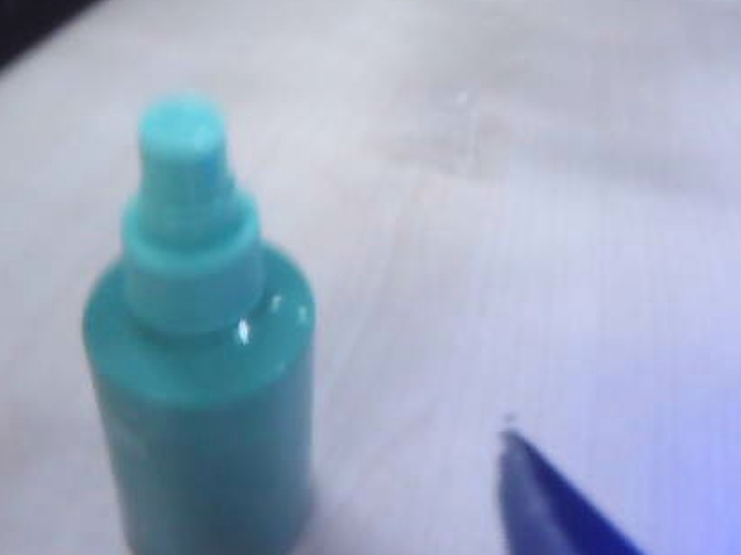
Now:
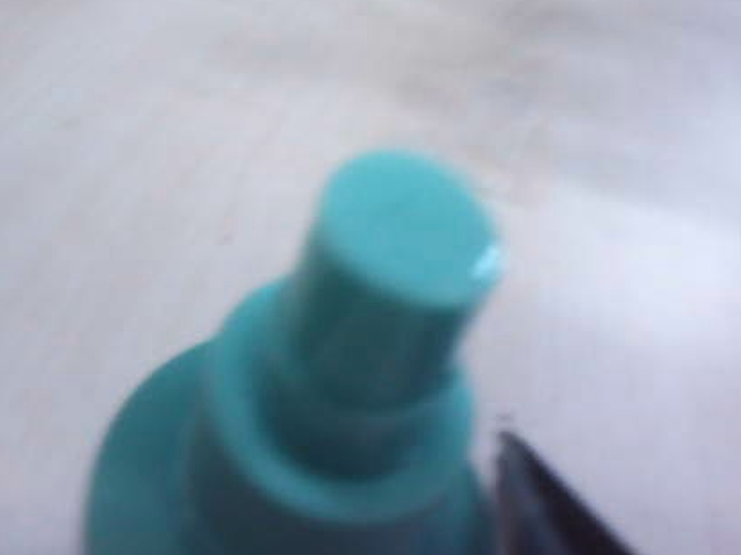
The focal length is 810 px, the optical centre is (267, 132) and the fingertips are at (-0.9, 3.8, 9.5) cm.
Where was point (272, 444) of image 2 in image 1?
[144, 241]
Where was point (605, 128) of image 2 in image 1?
[562, 114]
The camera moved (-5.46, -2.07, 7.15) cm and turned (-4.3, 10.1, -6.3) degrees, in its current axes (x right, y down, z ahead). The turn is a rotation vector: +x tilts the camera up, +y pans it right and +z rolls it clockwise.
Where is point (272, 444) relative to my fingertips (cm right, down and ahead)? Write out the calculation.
Same point in image 1: (144, 241)
Lens distortion: small
With the camera's turn undone = (144, 241) rotated by (4.3, -10.1, 6.3) degrees = (-15, 160)
Shift in x = -15 - 272 = -287 px
Pixels from centre = -15 - 267 = -282 px
Depth = (focal length · move right - pixels from centre · move ahead) / shift = (810 · (-5.46) - (-282) · 7.15) / (-287) = (-4422.6 - (-2016.3)) / (-287) = -2406.3 / (-287) = 8.4 cm
Right of the camera = (x - centre x) · depth / focal length = (272 - 267) · 8.4 / 810 = 0.1 cm
Down from the camera = (y - centre y) · depth / focal length = (444 - 132) · 8.4 / 810 = 3.2 cm
From the fingertips = (right, down, depth) - fingertips = (0.1, 3.2, 8.4) - (-0.9, 3.8, 9.5) = (1.0, -0.6, -1.1) cm
Would the fingertips close on that exact spot? maybe
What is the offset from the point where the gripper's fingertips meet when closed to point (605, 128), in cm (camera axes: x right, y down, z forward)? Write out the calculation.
Same point in image 1: (562, 114)
Lens distortion: small
With the camera's turn undone = (562, 114) rotated by (4.3, -10.1, 6.3) degrees = (413, 79)
Shift in x = 413 - 605 = -192 px
Pixels from centre = 413 - 267 = 146 px
Depth = (focal length · move right - pixels from centre · move ahead) / shift = (810 · (-5.46) - 146 · 7.15) / (-192) = (-4422.6 - 1043.9) / (-192) = -5466.5 / (-192) = 28.5 cm
Right of the camera = (x - centre x) · depth / focal length = (605 - 267) · 28.5 / 810 = 11.9 cm
Down from the camera = (y - centre y) · depth / focal length = (128 - 132) · 28.5 / 810 = -0.1 cm
From the fingertips = (right, down, depth) - fingertips = (11.9, -0.1, 28.5) - (-0.9, 3.8, 9.5) = (12.8, -3.9, 19.0) cm
Would the fingertips close on that exact spot? no
